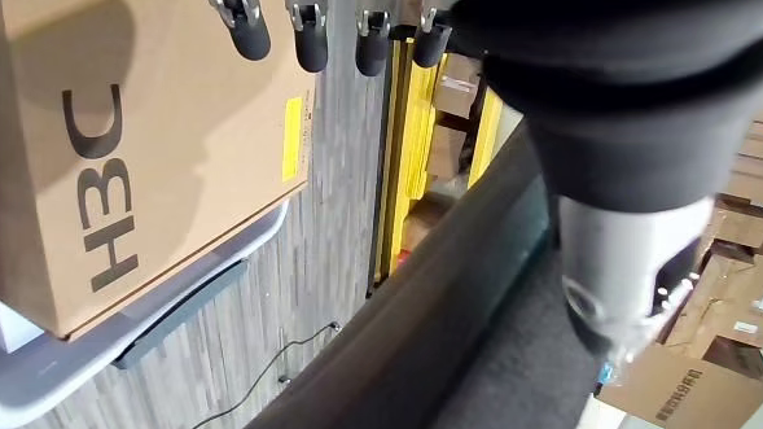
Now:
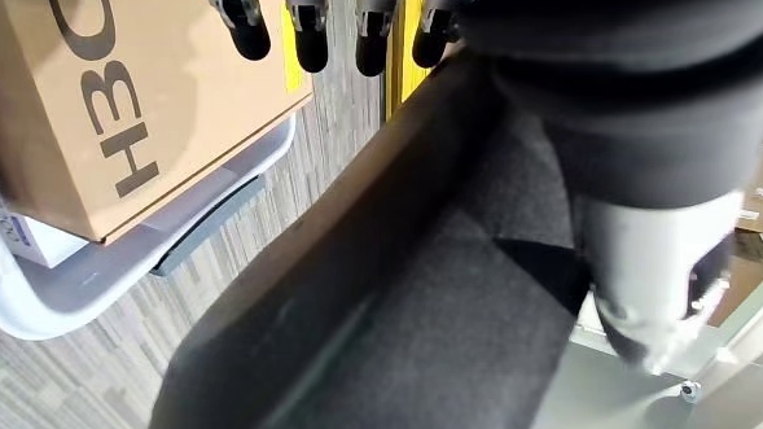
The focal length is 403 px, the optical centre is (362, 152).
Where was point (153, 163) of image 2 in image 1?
[133, 256]
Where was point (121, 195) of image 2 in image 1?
[94, 289]
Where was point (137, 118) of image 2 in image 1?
[127, 212]
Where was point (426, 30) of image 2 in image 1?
on the gripper
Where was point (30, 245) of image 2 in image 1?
out of view
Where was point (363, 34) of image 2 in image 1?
on the gripper
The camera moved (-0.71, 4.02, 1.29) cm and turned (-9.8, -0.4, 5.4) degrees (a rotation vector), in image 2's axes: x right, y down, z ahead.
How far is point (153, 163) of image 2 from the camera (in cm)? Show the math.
Same point in image 1: (133, 256)
Lens distortion: small
Corrected for the turn = (133, 256) rotated by (9.8, 0.4, -5.4) degrees = (151, 205)
Parallax in y = 205 - 163 = 42 px
Pixels from centre = 205 - 152 = 53 px
Depth = (focal length * move down - pixels from centre * move ahead) / parallax = (403 * 4.02 - 53 * 1.29) / 42 = (1620.06 - 68.37) / 42 = 1551.69 / 42 = 36.9 cm
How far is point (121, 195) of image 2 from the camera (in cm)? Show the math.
Same point in image 1: (94, 289)
Lens distortion: small
Corrected for the turn = (94, 289) rotated by (9.8, 0.4, -5.4) degrees = (120, 238)
Parallax in y = 238 - 195 = 43 px
Pixels from centre = 238 - 152 = 86 px
Depth = (focal length * move down - pixels from centre * move ahead) / parallax = (403 * 4.02 - 86 * 1.29) / 43 = (1620.06 - 110.94) / 43 = 1509.12 / 43 = 35.1 cm
